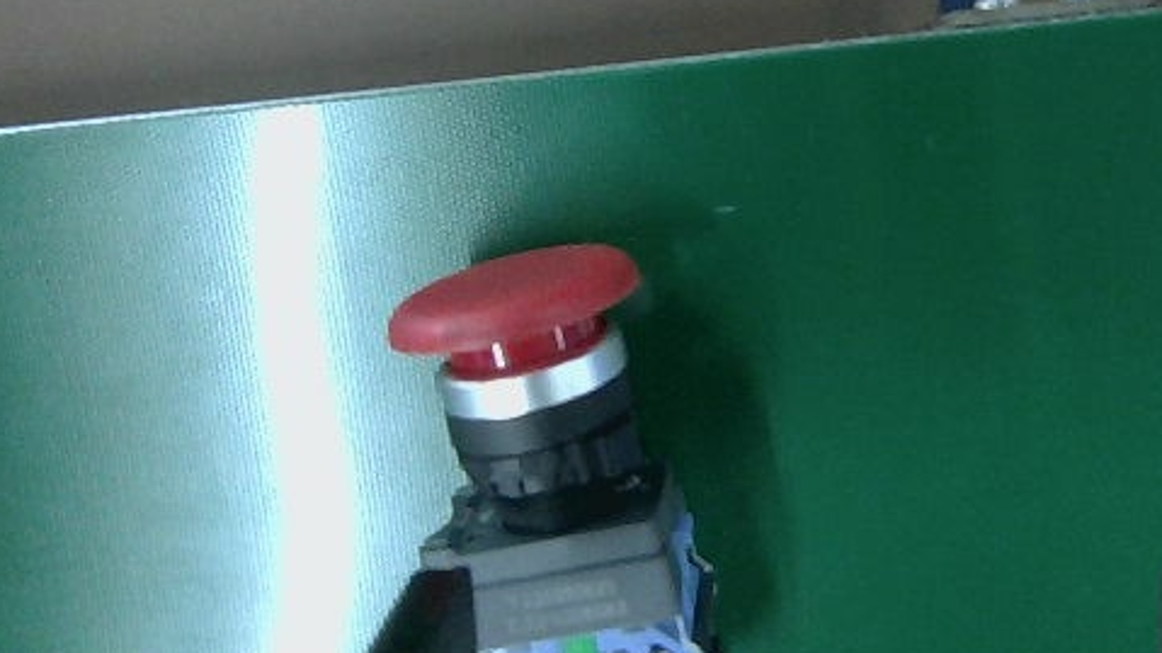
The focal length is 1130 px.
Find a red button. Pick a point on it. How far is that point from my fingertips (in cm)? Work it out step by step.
Where the fingertips would meet: at (810, 588), depth ≈ 16.0 cm
Red button: at (515, 314), depth ≈ 16.9 cm
Forward = object depth − fingertip depth = 16.9 − 16.0 = 0.9 cm
Right of the fingertips ≈ -4.4 cm
Down from the fingertips ≈ -3.8 cm
Distance = √(forward² + right² + down²) = √(0.9² + (-4.4)² + (-3.8)²) = 5.9 cm
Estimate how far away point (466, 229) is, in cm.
19.3
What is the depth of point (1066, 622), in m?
0.194
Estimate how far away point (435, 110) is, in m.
0.191
